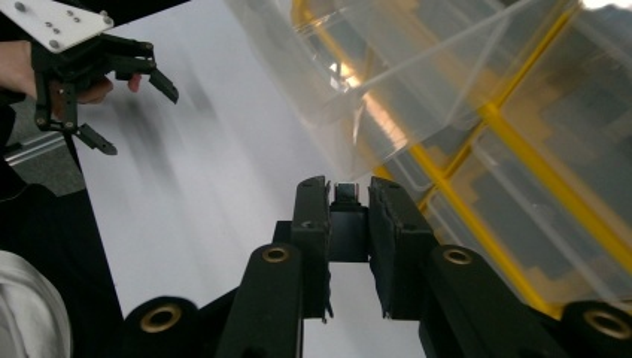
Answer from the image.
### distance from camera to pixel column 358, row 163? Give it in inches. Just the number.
6.7

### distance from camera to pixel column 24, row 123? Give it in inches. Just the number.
52.8

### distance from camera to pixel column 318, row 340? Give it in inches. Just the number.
13.1

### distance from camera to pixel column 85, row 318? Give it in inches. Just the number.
15.8

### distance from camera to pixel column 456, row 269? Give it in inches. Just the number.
2.6

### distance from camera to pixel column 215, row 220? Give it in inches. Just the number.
15.3

